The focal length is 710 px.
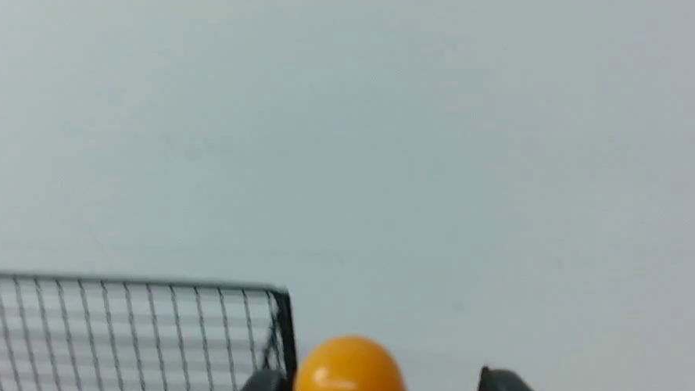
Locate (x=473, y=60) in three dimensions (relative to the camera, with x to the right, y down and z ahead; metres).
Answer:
(0.073, -0.078, 0.418)

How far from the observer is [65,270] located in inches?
20.35

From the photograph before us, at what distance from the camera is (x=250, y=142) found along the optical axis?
460 mm

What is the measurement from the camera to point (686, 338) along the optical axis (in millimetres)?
466

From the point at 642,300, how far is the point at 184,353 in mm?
323

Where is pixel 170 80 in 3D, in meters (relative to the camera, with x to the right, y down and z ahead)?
(-0.111, -0.072, 0.454)

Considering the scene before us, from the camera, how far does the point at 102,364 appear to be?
0.540m

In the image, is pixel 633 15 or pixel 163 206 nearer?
pixel 633 15

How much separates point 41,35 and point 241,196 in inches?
6.21

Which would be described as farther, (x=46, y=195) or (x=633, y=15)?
(x=46, y=195)

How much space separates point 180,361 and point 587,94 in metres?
0.340

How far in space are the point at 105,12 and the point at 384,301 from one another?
255 millimetres

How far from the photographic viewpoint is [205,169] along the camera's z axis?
0.473 meters

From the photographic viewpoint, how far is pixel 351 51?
42.7 cm

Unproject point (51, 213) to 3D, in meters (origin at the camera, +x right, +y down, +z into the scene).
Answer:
(-0.208, 0.013, 0.506)

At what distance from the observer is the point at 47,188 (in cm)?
49.9

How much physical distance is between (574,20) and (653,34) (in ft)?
0.145

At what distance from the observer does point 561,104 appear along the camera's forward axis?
1.375 ft

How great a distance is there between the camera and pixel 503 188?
1.459ft

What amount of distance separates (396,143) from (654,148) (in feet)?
0.502
